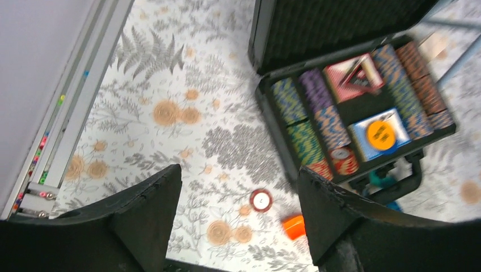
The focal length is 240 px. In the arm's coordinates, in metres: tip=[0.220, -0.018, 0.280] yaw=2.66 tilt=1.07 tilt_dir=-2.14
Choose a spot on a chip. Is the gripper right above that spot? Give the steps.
Chip: at (261, 199)
Spot straight below the gripper: (215, 179)
Gap right in the image ≈ 0.079 m
Gap up in the image ≈ -0.033 m
Image right, in the arm's axes = (cos(yaw), sin(yaw)) = (cos(2.66), sin(2.66)) = (-0.886, 0.463)
Image up, in the arm's axes = (-sin(yaw), cos(yaw)) = (-0.463, -0.886)
Move = gap right × image right + gap up × image up = 0.079 × (-0.886, 0.463) + (-0.033) × (-0.463, -0.886) = (-0.055, 0.066) m
Goal = tip + move = (0.220, -0.018) + (-0.055, 0.066) = (0.165, 0.048) m
Distance to move = √((-0.055)² + 0.066²) = 0.086 m
Lined up (within 0.02 m)? 0.086 ≥ 0.02, so no
